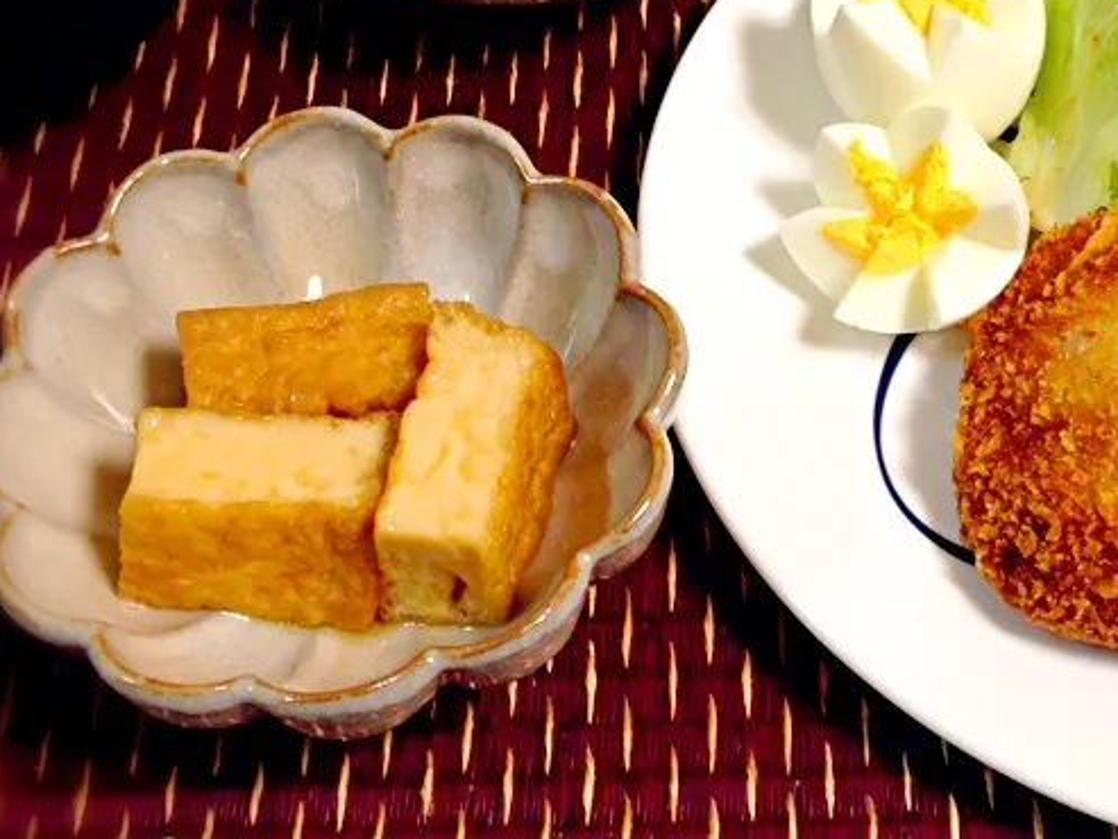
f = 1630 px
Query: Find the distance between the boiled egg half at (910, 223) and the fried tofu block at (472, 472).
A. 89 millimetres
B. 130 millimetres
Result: A
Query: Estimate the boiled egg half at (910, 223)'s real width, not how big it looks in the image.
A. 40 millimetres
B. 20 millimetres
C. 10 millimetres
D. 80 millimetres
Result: A
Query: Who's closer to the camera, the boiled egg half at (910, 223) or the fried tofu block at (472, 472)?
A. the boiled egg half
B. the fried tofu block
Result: B
